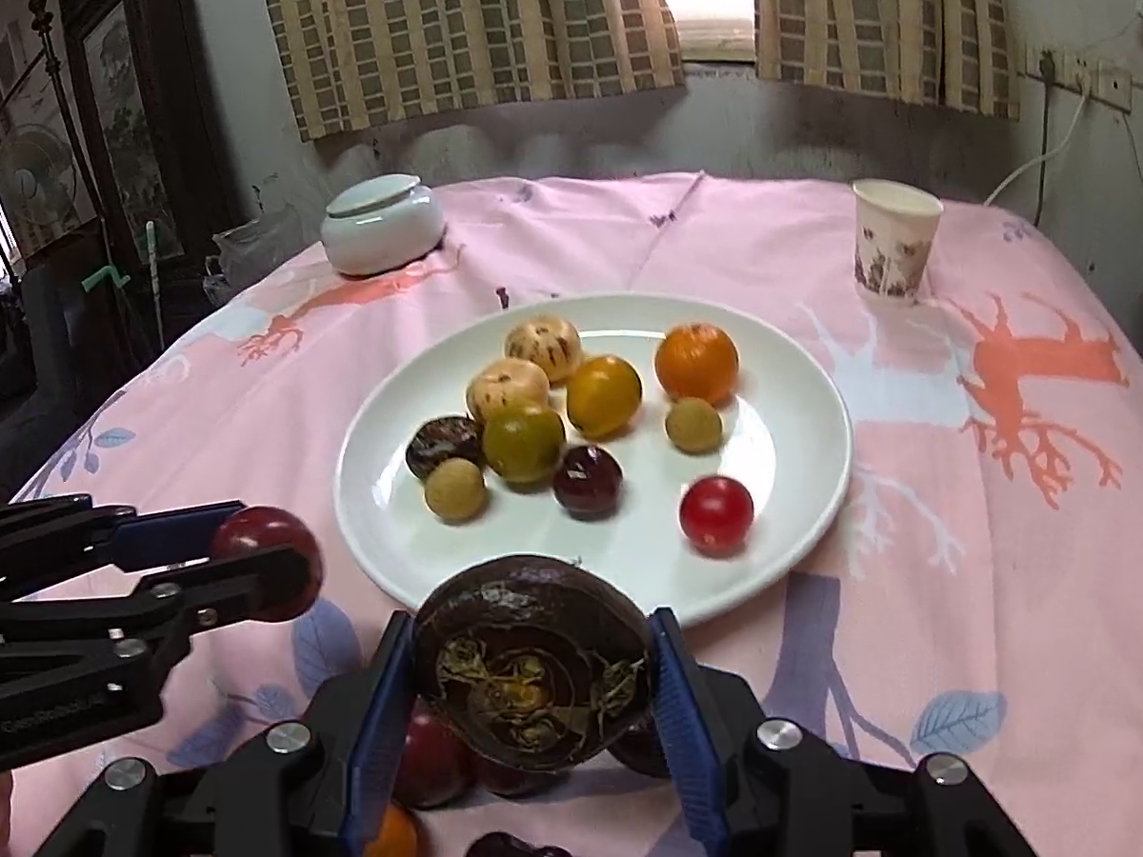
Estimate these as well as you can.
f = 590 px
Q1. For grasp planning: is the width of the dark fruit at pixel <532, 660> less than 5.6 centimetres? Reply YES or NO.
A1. YES

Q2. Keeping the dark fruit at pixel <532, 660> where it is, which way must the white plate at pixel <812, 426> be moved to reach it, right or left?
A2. left

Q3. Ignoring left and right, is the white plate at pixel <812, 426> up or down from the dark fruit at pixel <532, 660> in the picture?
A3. up

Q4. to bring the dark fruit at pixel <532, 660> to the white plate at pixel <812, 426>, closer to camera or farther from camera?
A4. farther

